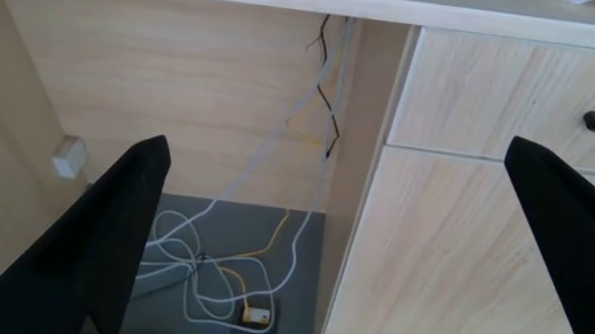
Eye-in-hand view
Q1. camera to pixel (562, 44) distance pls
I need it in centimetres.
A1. Roughly 32.0 centimetres

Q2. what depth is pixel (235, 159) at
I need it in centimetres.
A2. Roughly 115.1 centimetres

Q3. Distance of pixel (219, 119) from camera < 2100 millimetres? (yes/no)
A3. Yes

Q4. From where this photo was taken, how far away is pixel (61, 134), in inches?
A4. Roughly 44.5 inches

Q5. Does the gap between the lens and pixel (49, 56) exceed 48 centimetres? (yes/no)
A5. Yes

